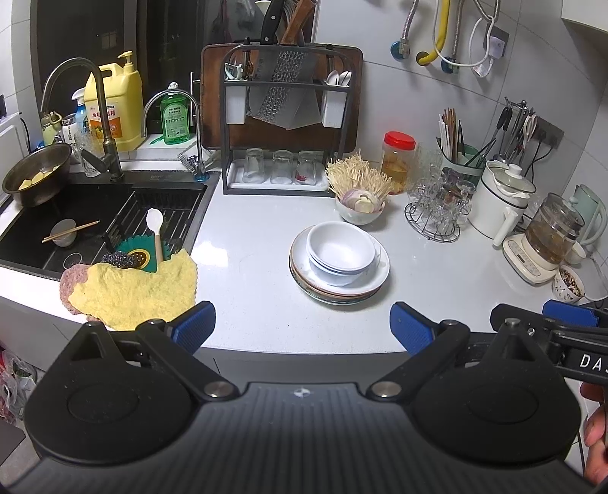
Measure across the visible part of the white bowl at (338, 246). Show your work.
True size ≈ 12.5 cm
Edge pixels: (307, 234), (373, 259)
Size in the image = sqrt((373 - 307)^2 + (259 - 234)^2) = 71 px
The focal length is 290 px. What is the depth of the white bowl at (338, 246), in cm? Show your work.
Depth = focal length * true size / size in the image = 290 * 12.5 / 71 = 51.1 cm
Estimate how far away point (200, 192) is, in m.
0.734
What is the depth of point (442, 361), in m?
0.070
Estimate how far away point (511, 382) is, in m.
0.051
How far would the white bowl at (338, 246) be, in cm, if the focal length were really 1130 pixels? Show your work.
Depth = focal length * true size / size in the image = 1130 * 12.5 / 71 = 198.9 cm
